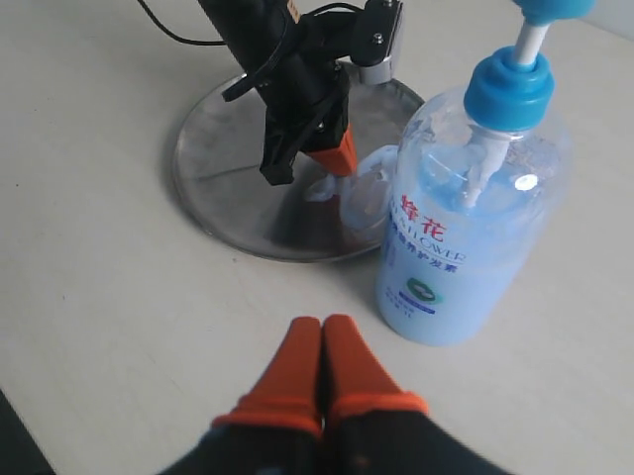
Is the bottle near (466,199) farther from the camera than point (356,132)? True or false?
False.
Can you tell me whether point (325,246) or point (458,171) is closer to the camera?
In the depth comparison of point (325,246) and point (458,171), the closer one is point (458,171).
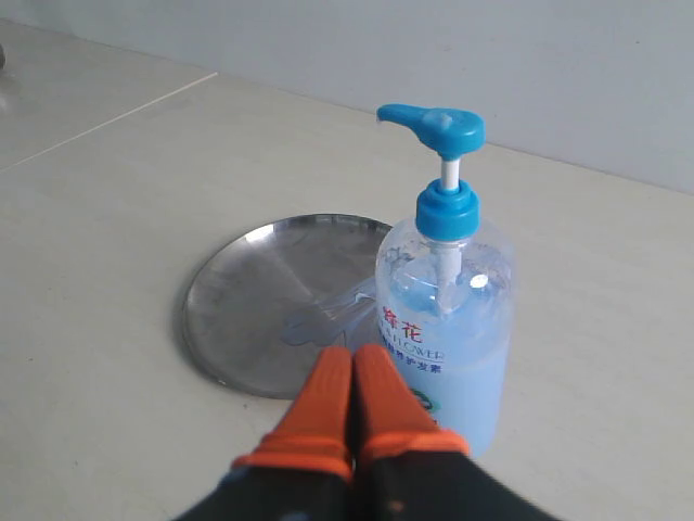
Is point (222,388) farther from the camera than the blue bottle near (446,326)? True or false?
True.
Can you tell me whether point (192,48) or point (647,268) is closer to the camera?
In the depth comparison of point (192,48) and point (647,268), the closer one is point (647,268).
